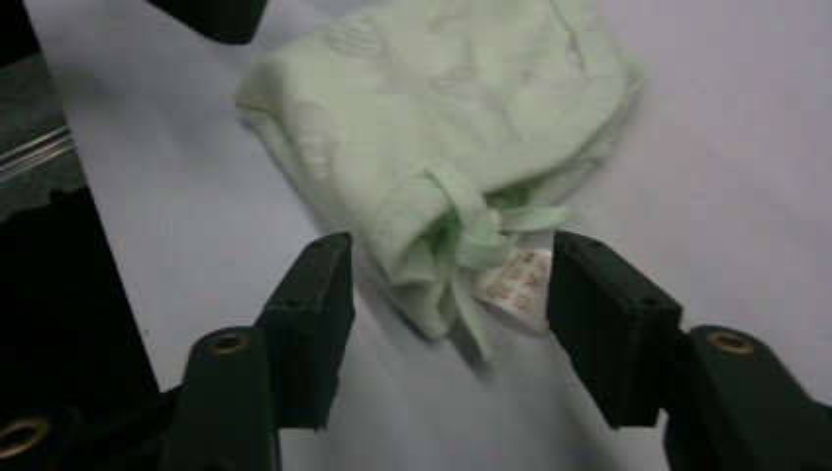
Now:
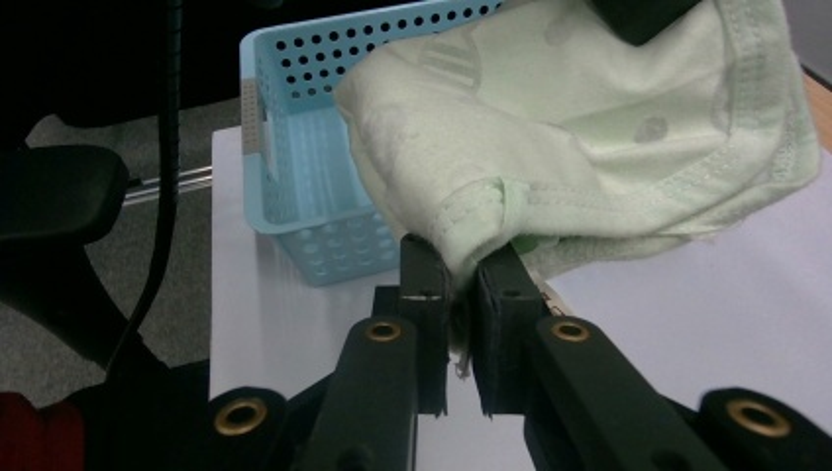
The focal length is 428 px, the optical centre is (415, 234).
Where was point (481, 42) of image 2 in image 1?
moved
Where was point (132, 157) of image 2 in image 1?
out of view
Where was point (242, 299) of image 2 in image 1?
out of view
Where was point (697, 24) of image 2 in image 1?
out of view
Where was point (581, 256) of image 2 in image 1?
moved
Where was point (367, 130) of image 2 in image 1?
moved
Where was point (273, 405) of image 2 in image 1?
on the gripper
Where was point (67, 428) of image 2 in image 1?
out of view
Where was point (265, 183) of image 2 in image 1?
out of view
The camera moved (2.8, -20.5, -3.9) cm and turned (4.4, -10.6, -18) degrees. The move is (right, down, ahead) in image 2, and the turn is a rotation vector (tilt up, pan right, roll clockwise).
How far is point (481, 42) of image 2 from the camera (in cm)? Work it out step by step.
Same point in image 1: it moved, so can't triangulate
Depth ~ 12.1 cm
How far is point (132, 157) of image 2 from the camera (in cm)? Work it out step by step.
Same point in image 1: out of view, so can't triangulate
Depth ~ 135.3 cm
